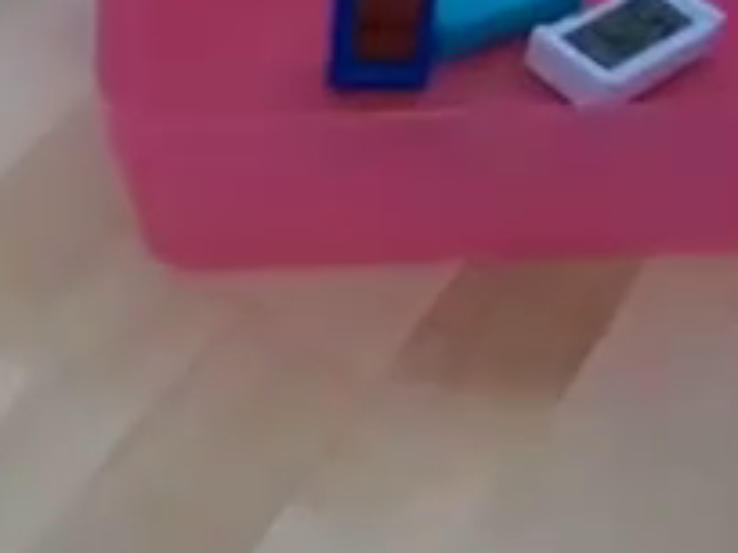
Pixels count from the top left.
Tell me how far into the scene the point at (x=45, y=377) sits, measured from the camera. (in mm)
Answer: ~326 mm
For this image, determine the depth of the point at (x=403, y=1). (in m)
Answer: ~0.389 m
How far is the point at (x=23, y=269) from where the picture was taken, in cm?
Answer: ~35.1 cm
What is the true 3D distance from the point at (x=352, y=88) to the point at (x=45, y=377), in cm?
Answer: ~15.3 cm
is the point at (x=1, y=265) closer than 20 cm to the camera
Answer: no
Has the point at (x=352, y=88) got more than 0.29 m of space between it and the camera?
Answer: yes
